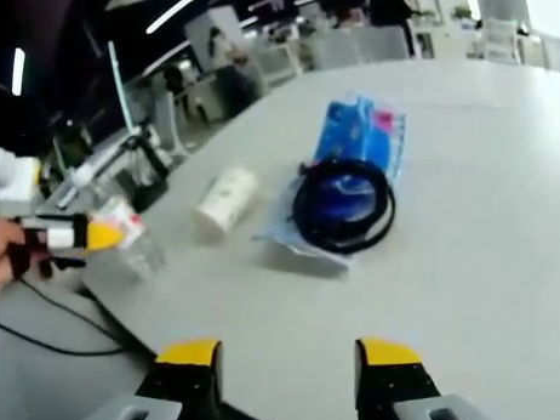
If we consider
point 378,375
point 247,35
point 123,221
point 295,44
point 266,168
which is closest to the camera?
point 378,375

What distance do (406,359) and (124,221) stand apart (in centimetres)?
30.8

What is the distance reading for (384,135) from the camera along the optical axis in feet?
0.95

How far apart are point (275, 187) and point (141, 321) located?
0.26 m

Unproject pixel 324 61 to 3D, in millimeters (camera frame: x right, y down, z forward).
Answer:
(208, -709, 1065)

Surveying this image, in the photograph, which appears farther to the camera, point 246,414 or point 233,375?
point 233,375

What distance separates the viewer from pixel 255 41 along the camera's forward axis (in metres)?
3.17

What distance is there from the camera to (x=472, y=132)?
0.32 meters

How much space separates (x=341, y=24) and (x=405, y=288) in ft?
9.97

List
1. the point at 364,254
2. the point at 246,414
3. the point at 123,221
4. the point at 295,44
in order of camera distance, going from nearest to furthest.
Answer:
the point at 246,414, the point at 364,254, the point at 123,221, the point at 295,44

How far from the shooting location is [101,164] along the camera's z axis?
454 mm

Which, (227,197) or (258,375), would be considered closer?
(258,375)

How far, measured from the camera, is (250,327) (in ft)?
0.69

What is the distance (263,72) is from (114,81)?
255.4 centimetres

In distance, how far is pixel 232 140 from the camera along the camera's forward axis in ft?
2.06

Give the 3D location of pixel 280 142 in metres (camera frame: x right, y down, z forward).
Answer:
(0.001, -0.134, 0.501)

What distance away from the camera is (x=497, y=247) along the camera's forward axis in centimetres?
17.1

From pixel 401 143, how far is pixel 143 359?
40.1cm

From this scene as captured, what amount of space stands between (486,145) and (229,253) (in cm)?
39.5

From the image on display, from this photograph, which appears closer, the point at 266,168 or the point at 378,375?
the point at 378,375

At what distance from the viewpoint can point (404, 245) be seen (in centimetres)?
21.8

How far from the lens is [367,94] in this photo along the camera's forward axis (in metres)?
0.58

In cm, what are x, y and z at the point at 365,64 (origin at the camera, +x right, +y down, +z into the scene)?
(36.1, -62.4, 93.1)
